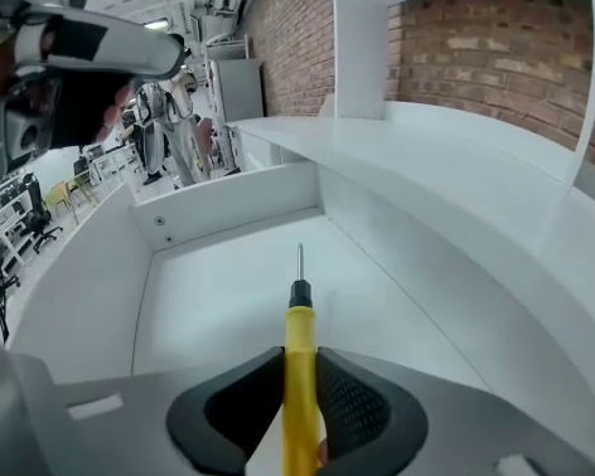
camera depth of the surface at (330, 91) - 111.0 cm
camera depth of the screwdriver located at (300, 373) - 9.2 cm
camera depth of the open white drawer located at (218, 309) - 18.8 cm
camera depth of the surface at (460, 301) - 12.1 cm
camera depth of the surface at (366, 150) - 12.4 cm
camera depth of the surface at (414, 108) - 57.9 cm
